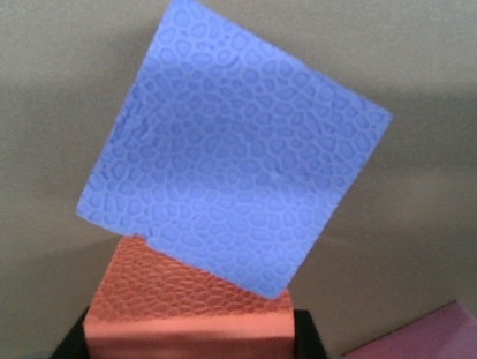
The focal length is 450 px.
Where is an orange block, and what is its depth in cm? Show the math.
Pixel: (187, 342)
Edges: (86, 341), (294, 341)
Span in the image = 294 − 86 = 208 px
Real span ≈ 5.7 cm
Depth = focal length × real span ÷ span in the image = 450 × 5.7 ÷ 208 = 12.3 cm
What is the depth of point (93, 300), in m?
0.129
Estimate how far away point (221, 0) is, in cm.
15.2
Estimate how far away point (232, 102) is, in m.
0.102
